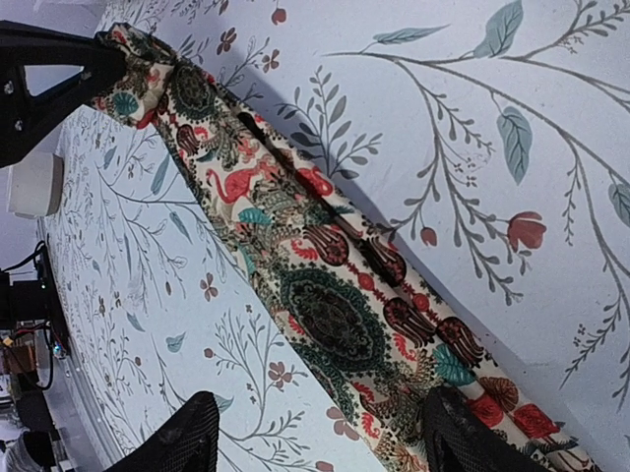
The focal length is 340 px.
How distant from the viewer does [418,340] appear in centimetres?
9.5

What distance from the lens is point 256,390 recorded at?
0.471 feet

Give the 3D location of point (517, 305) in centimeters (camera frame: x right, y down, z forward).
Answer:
(5.8, 2.1, 8.4)

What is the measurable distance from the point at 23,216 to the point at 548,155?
57.3 cm

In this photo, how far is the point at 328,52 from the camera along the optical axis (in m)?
0.12

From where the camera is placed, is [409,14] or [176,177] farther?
[176,177]

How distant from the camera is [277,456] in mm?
136

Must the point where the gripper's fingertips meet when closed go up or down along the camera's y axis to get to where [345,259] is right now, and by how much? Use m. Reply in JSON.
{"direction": "up", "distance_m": 0.044}

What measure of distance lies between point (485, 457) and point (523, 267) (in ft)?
0.18

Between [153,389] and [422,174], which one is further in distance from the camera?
[153,389]

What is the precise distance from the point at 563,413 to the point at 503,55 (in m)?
0.11

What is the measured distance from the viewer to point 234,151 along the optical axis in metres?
0.13

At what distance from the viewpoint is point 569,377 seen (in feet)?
0.24

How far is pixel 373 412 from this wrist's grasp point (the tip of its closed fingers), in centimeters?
2.0

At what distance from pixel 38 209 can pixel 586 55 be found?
56.0cm

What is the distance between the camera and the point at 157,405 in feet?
0.67

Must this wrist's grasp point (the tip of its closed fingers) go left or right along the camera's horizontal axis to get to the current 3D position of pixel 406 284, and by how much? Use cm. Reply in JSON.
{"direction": "right", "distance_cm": 2.6}

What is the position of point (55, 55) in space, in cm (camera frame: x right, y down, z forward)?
(-12.2, -8.3, 10.8)

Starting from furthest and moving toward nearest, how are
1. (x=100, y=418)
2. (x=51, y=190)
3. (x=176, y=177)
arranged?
(x=51, y=190) > (x=100, y=418) > (x=176, y=177)

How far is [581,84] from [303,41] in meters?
0.11

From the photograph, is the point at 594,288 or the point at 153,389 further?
the point at 153,389

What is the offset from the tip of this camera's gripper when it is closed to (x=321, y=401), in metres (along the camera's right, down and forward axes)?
(0.001, 0.015, 0.030)

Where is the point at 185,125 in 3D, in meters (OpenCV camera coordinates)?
(-0.062, -0.051, 0.145)

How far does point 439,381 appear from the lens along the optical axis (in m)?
0.09

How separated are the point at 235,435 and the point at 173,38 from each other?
0.858ft

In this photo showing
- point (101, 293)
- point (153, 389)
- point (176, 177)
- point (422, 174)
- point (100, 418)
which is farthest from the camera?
point (100, 418)

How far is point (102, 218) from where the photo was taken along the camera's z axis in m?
0.26
